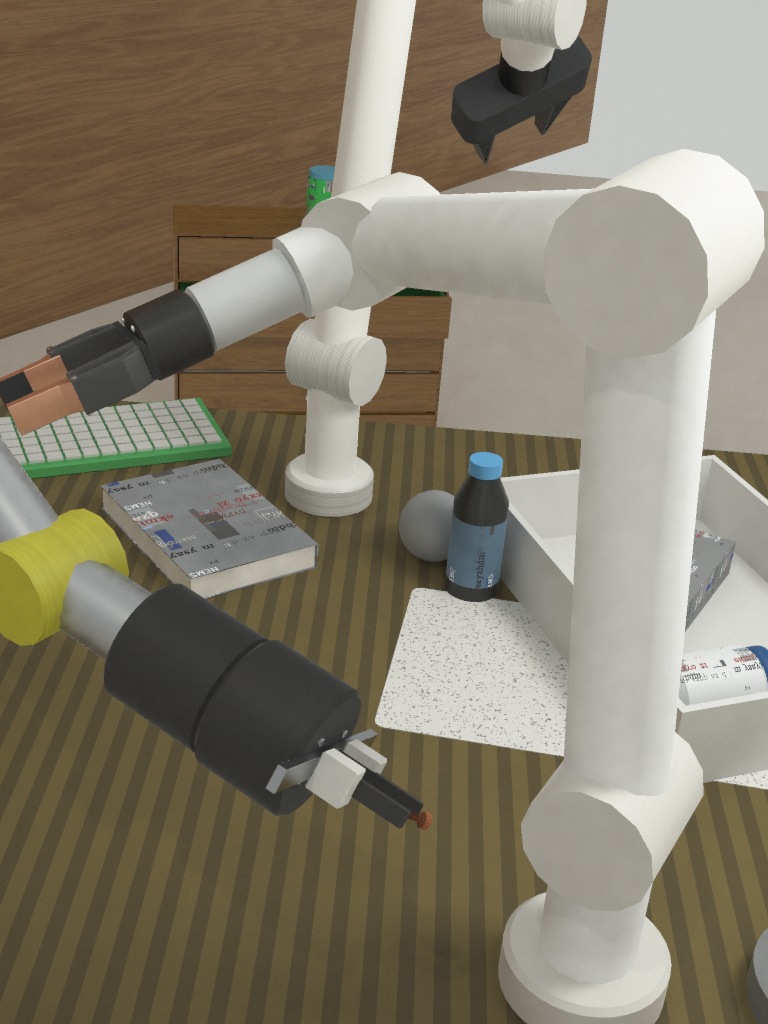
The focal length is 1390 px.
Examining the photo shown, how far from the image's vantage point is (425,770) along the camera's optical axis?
1.07 meters

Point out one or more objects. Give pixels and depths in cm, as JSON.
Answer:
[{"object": "ball", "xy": [427, 525], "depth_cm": 130.8}, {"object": "bottle", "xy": [478, 531], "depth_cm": 125.3}]

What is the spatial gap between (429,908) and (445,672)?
0.28 metres

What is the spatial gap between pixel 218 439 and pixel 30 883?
2.172ft

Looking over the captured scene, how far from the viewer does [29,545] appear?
0.78 metres

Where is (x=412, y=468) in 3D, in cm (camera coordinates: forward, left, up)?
(152.1, -3.1, 4.8)

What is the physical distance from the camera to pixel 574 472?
137.3 cm

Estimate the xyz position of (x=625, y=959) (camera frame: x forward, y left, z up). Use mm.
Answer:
(851, -148, -275)

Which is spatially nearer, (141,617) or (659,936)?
(141,617)

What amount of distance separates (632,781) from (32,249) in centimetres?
316.0

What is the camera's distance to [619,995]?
84.7cm

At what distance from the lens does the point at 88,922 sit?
0.92 m

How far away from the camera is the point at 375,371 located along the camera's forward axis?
4.492ft

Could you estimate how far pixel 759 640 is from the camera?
4.141ft

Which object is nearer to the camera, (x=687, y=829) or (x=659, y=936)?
(x=659, y=936)

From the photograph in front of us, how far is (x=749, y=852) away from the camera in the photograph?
1018 millimetres

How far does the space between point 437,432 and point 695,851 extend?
0.70 m

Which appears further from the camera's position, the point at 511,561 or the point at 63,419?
the point at 63,419
